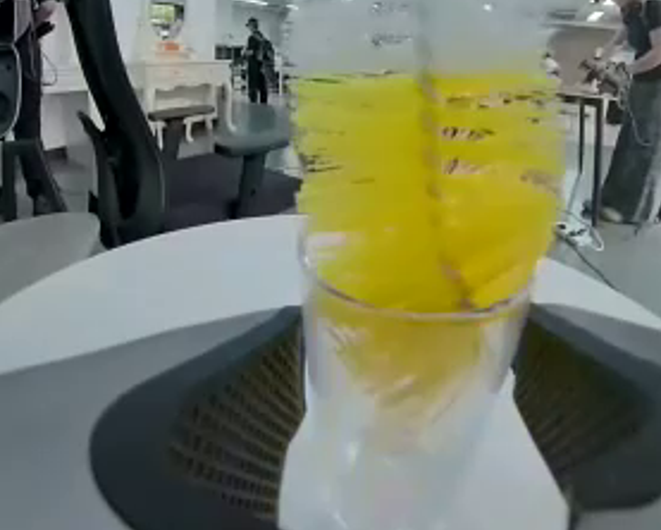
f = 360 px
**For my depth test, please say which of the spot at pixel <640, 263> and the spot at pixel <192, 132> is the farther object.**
spot at pixel <192, 132>

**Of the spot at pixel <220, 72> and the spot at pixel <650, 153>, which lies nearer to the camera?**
spot at pixel <650, 153>

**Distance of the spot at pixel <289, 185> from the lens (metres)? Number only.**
1.15

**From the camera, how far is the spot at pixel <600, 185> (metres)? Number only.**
1.58

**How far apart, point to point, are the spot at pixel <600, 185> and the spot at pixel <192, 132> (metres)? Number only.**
3.48

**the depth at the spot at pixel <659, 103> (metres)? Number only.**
1.22

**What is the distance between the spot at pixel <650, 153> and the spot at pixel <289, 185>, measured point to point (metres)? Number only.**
1.83

